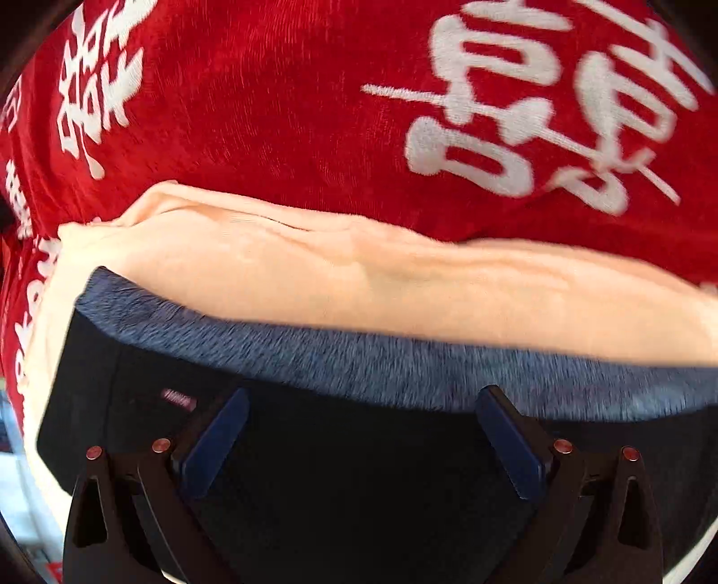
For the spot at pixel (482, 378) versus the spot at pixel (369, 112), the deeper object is the spot at pixel (482, 378).
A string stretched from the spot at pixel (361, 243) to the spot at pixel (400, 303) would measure 38 mm.
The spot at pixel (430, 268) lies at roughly 134 mm from the camera.
